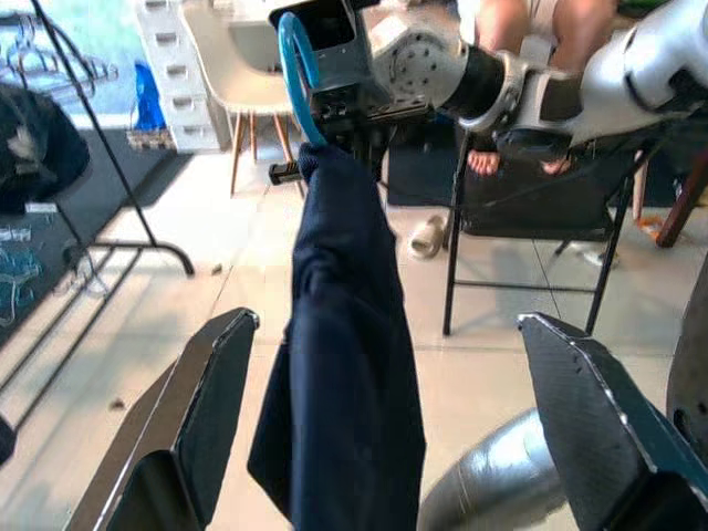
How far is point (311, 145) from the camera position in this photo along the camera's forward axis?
0.255 m

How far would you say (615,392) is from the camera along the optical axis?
0.075 meters

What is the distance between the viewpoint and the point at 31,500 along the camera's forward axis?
0.987 meters

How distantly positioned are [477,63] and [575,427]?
359 mm

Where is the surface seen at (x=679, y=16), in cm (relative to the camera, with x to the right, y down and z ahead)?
(20.7, -15.9, 28.7)

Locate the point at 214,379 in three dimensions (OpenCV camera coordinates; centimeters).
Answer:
(-2.5, 2.1, 8.0)

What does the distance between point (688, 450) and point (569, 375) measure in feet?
0.073

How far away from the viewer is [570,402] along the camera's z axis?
0.278 ft

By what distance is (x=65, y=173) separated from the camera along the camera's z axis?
3.438 ft

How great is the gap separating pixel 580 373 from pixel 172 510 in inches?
2.91

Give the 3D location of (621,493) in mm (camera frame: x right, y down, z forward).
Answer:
(41, 36, 69)

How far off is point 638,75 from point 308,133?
0.247 metres

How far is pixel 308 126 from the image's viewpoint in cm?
25.7

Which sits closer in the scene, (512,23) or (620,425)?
(620,425)

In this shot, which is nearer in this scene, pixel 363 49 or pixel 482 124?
pixel 363 49

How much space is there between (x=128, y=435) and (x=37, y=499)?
48.75 inches

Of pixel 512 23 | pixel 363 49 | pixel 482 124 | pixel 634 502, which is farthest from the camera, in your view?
pixel 512 23

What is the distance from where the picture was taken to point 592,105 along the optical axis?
0.365 m

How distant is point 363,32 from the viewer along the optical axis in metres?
0.282

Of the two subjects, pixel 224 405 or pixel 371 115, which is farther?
pixel 371 115

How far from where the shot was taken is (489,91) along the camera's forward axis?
0.388 meters

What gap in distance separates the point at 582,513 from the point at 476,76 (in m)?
0.367

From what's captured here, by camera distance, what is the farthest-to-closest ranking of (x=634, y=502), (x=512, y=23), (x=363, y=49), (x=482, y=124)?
(x=512, y=23), (x=482, y=124), (x=363, y=49), (x=634, y=502)
